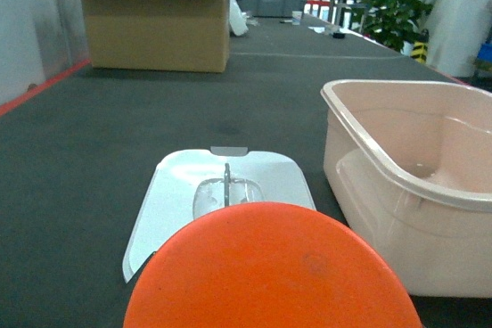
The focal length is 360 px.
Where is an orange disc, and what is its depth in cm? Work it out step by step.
Location: (278, 307)
Edges: (131, 297), (409, 297)
Apparent size = 409 - 131 = 278 px
True size ~ 5.0 cm
Depth = focal length * true size / apparent size = 360 * 5.0 / 278 = 6.5 cm
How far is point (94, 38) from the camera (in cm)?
118.8
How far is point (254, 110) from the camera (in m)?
0.884
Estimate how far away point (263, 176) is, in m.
0.568
